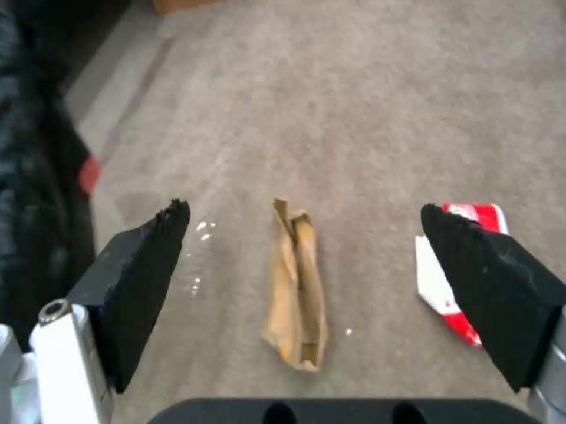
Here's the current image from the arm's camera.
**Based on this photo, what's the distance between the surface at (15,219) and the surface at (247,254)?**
0.312 metres

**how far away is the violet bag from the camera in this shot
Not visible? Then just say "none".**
none

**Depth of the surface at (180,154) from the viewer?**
0.633 metres

